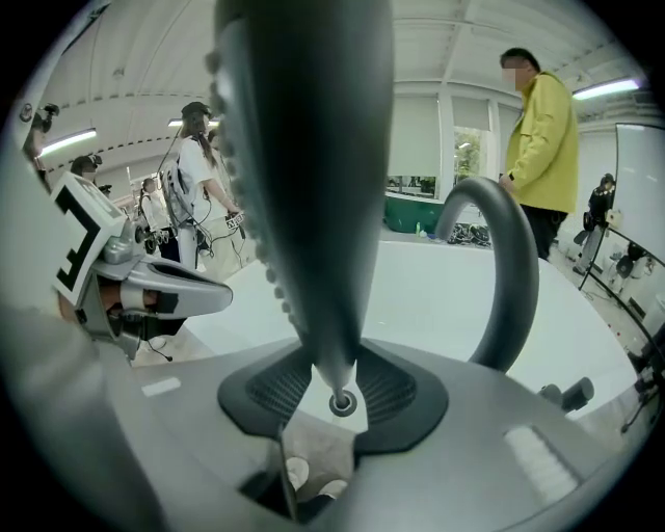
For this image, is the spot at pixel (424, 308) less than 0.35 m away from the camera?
No
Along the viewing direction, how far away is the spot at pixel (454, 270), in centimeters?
64.3 cm
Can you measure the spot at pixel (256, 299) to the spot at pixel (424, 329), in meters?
0.846 m
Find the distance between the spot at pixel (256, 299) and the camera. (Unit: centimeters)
55.9 cm
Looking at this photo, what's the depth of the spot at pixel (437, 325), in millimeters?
729 mm
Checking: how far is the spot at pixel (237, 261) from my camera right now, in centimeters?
110.2 cm
